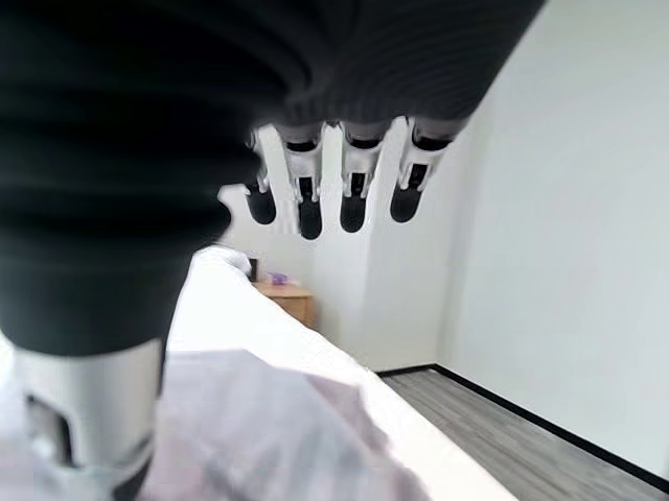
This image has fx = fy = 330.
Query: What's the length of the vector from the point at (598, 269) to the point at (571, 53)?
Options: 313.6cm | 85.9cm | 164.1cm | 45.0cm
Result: 85.9cm
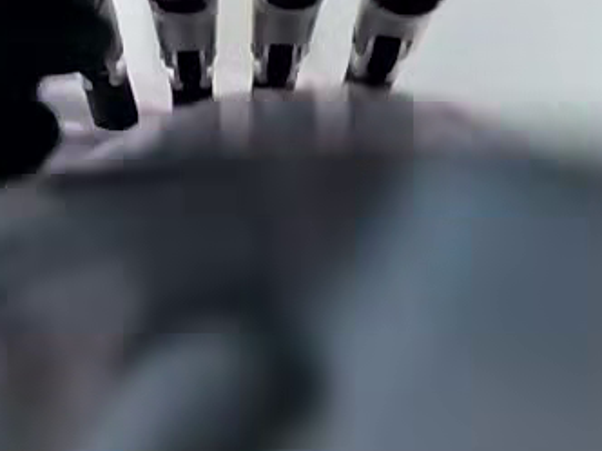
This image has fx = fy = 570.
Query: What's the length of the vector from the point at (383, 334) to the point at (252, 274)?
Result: 1.8cm.
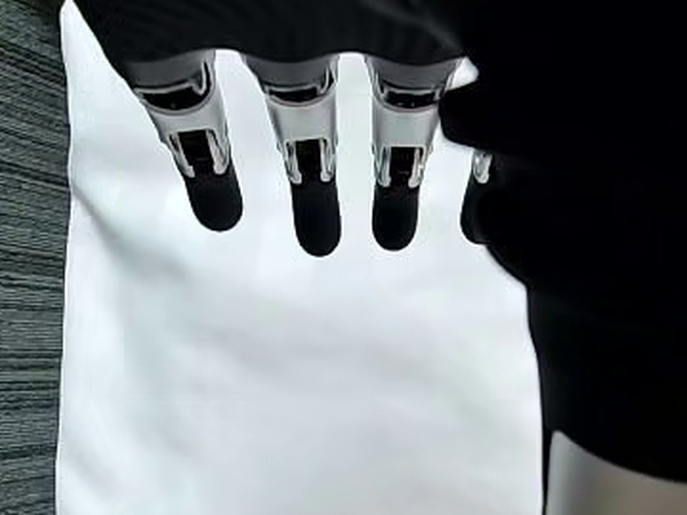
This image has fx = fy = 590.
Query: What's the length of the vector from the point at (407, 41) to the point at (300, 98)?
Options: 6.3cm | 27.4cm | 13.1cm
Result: 6.3cm
